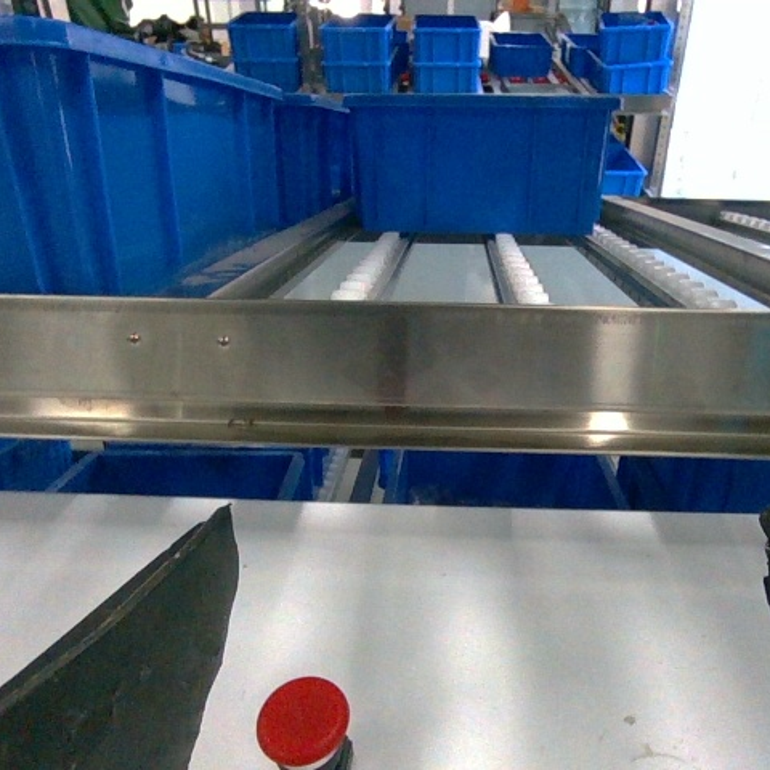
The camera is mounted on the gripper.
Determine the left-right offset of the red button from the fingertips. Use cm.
left: 6.0

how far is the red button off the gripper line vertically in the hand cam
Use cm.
down: 17.2

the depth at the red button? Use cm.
25.5

